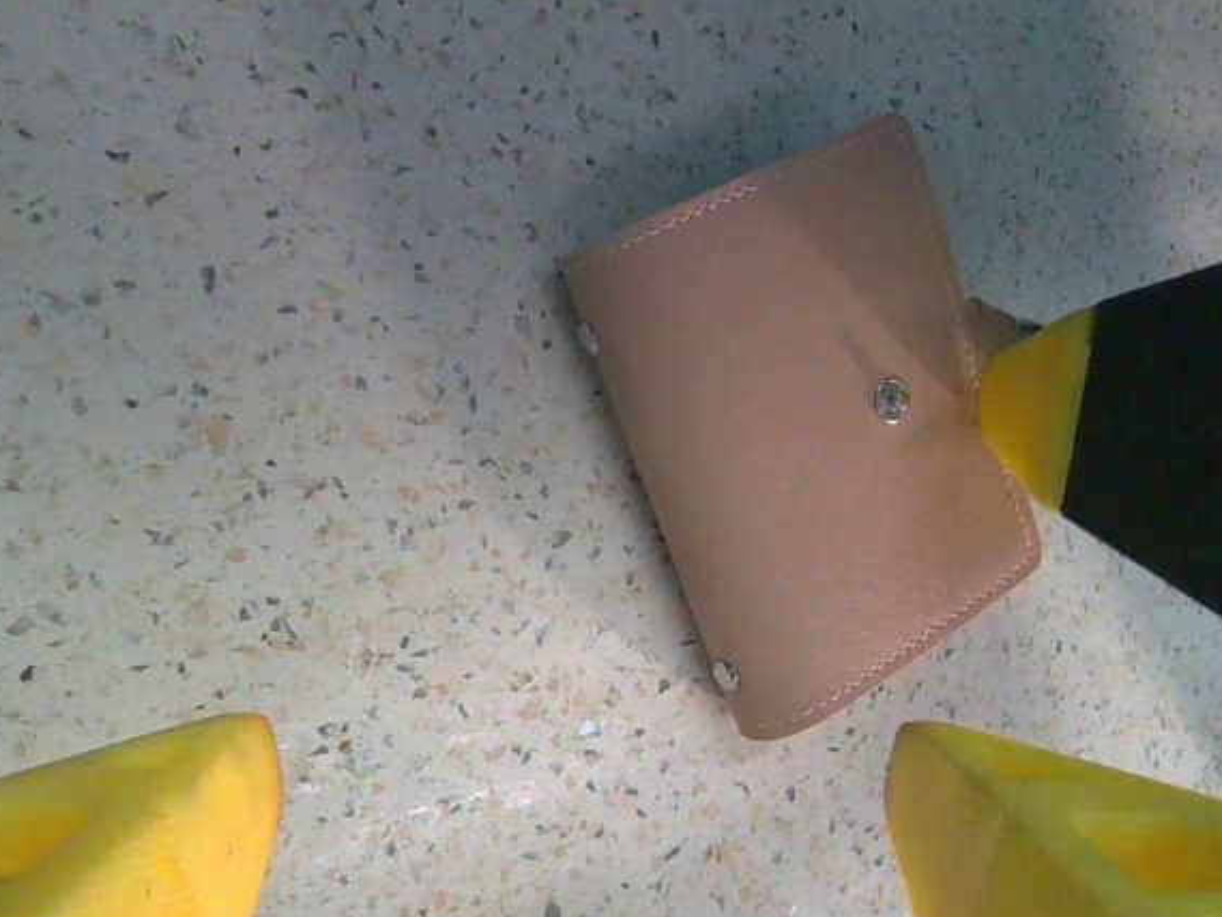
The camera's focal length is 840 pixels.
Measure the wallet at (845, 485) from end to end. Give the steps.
True span ≈ 10.5 cm
Opposite edges: (726, 186), (913, 655)
Span in pixels = √((913 - 726)² + (655 - 186)²) = 505 px
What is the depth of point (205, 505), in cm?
13.3
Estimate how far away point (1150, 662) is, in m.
0.259
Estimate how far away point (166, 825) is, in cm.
7.1
